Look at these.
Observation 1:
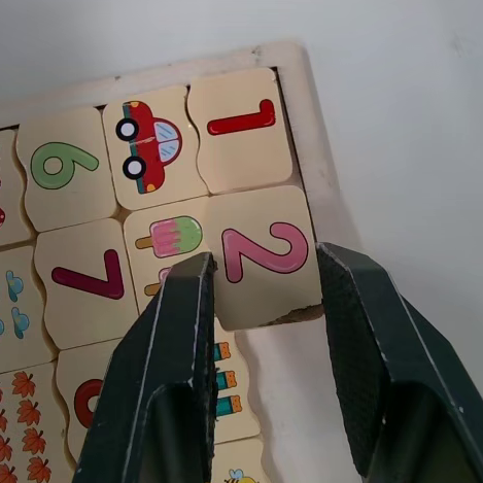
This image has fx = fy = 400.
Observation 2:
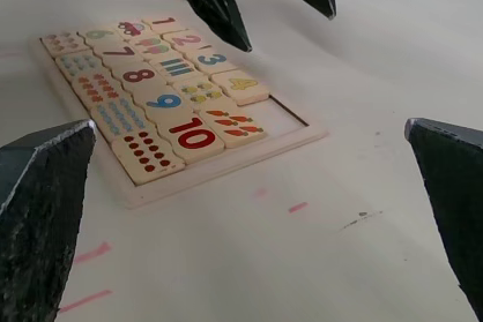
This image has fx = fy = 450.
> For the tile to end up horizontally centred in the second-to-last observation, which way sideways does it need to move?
Right
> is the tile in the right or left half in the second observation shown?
Left
